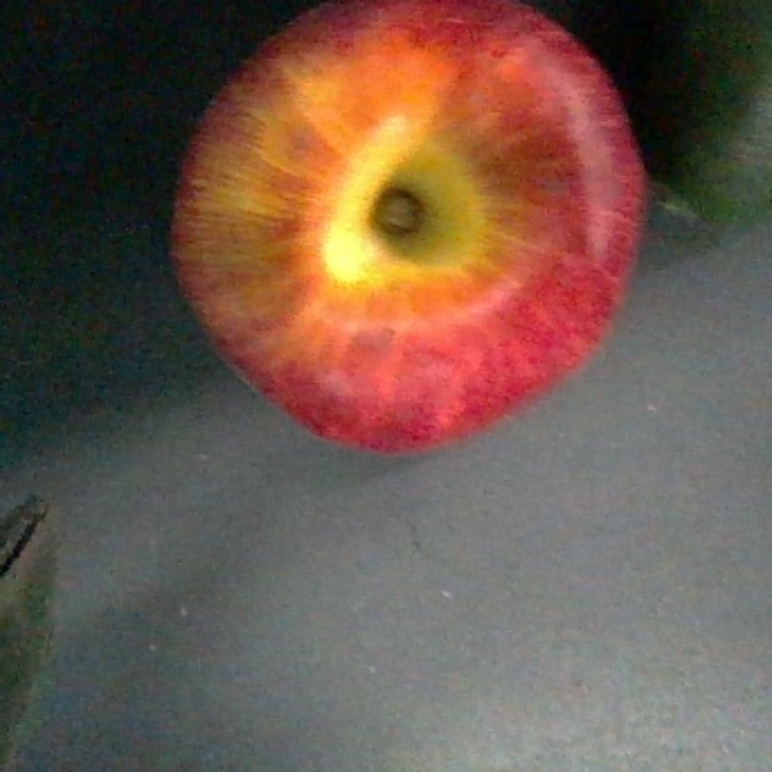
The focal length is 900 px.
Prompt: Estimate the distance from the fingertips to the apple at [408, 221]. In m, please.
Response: ~0.049 meters.

